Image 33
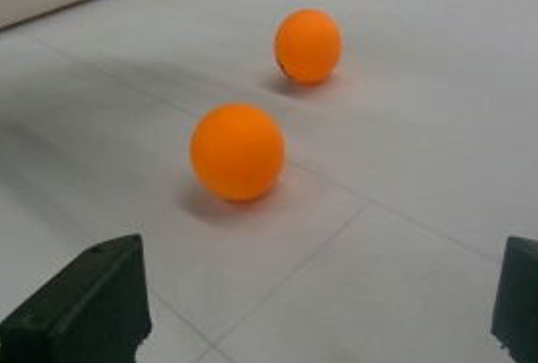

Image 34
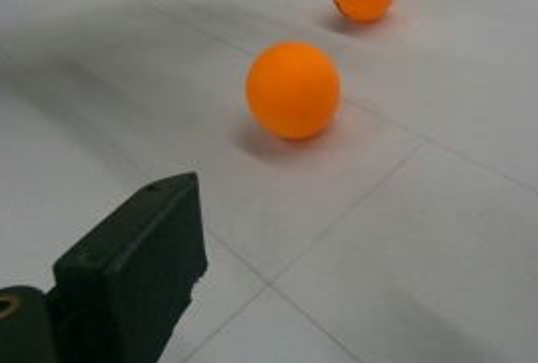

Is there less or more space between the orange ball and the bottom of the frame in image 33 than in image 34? Less
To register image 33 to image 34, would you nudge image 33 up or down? Up
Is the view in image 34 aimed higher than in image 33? No
